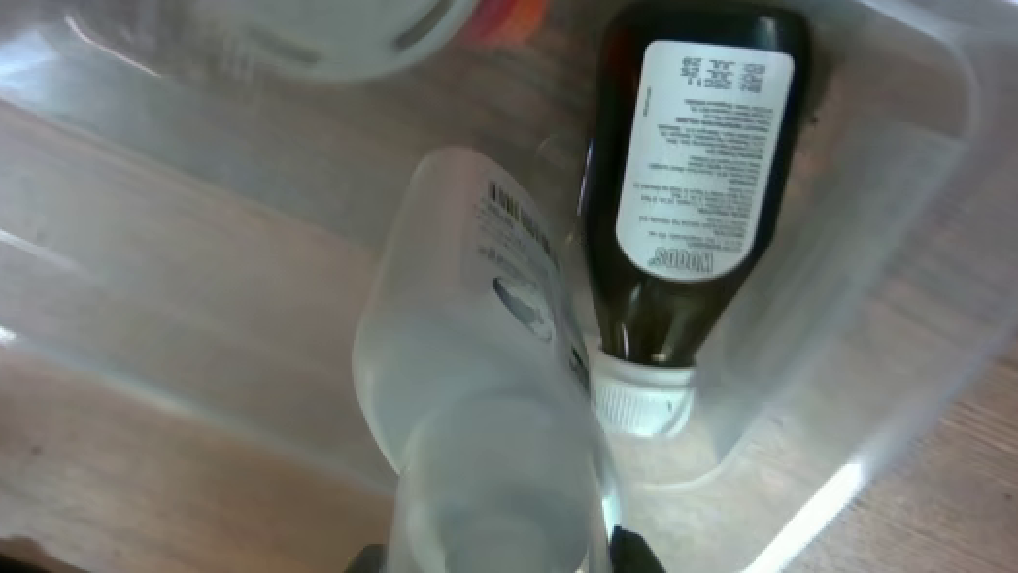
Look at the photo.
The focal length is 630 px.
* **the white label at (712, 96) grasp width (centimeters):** 3.4
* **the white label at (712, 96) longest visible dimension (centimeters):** 5.5
